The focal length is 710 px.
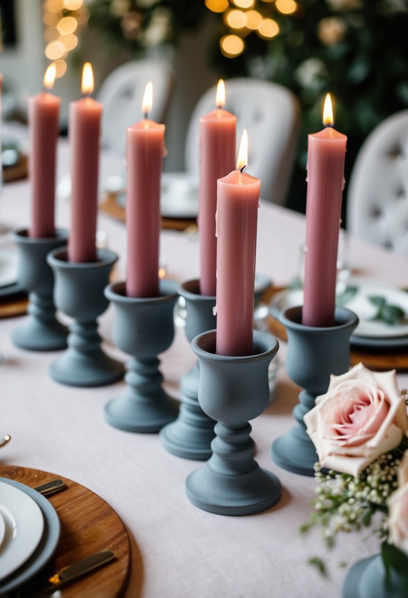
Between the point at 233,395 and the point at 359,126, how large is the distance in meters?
2.94

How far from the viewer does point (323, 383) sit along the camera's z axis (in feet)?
2.35

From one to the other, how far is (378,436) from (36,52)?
16.6 feet

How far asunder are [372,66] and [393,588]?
10.1ft

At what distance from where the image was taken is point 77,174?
0.89 meters

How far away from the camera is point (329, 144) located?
66 centimetres

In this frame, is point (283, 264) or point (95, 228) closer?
point (95, 228)

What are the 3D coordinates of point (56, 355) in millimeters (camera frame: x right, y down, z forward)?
(-212, 81, 1015)

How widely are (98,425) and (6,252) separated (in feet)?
2.06

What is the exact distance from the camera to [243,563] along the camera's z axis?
23.7 inches

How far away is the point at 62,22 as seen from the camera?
457 centimetres

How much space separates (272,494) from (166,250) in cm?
83

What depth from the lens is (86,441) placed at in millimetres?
795

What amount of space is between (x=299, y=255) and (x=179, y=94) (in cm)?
370

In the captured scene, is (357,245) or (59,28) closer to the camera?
(357,245)

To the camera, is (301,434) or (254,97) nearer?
(301,434)

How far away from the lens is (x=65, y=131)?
460cm

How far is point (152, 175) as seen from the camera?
758 millimetres

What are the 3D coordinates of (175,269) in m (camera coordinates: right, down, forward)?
(-0.05, -0.06, 1.34)

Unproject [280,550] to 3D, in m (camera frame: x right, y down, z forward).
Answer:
(0.07, 0.22, 0.62)

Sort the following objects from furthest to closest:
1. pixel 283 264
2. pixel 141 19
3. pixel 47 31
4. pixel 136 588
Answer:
1. pixel 47 31
2. pixel 141 19
3. pixel 283 264
4. pixel 136 588

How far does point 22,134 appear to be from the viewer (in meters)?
2.85

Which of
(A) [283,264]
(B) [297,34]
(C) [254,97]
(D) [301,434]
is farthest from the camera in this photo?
(B) [297,34]
